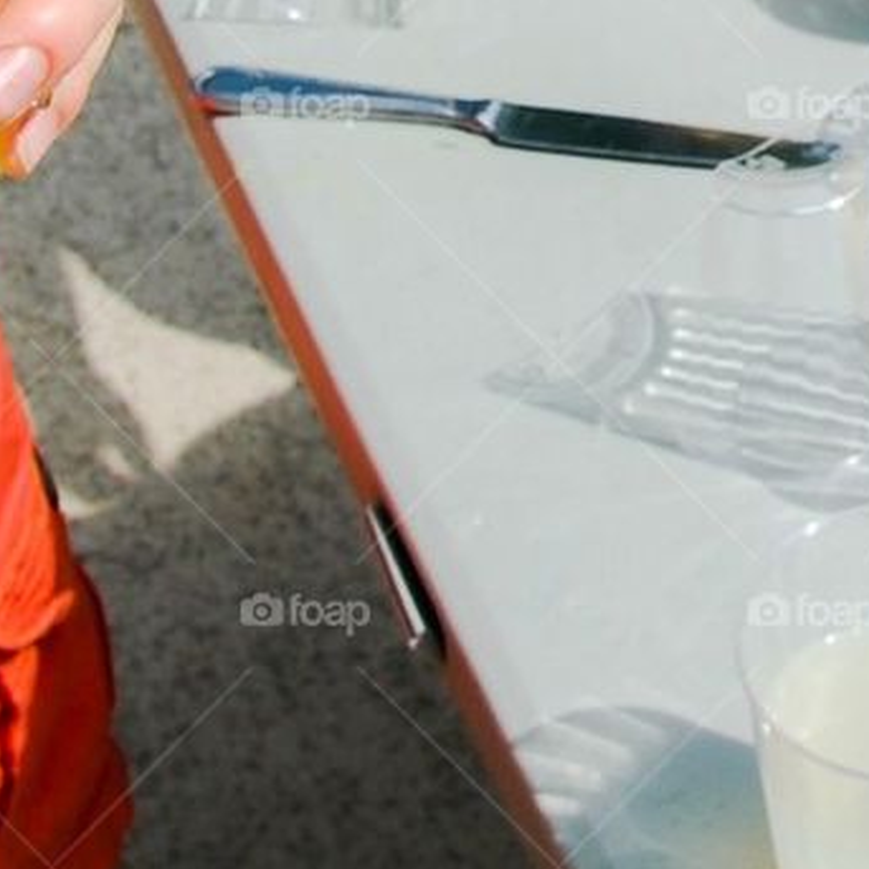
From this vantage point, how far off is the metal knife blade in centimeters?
111.0 cm.
